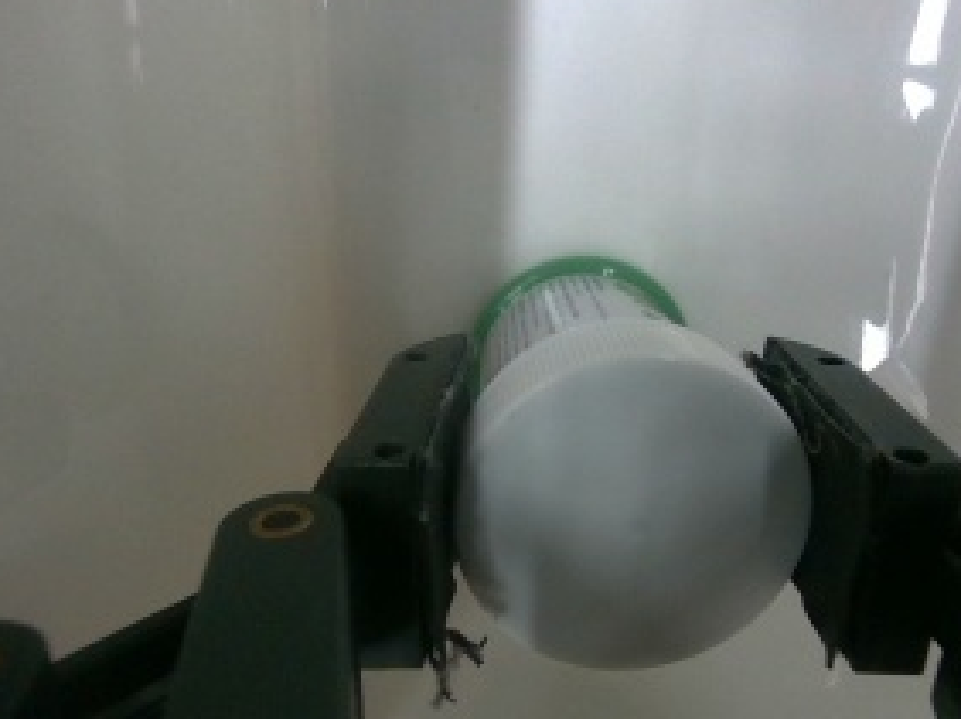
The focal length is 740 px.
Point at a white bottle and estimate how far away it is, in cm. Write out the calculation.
Location: (632, 509)
Edges: (466, 449), (808, 485)
Size in pixels = √((808 - 466)² + (485 - 449)²) = 344 px
True size ≈ 3.8 cm
Depth = focal length × true size / size in pixels = 740 × 3.8 / 344 = 8.2 cm
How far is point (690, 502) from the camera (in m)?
0.08
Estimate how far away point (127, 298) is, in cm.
13.5
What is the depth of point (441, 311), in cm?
13.7
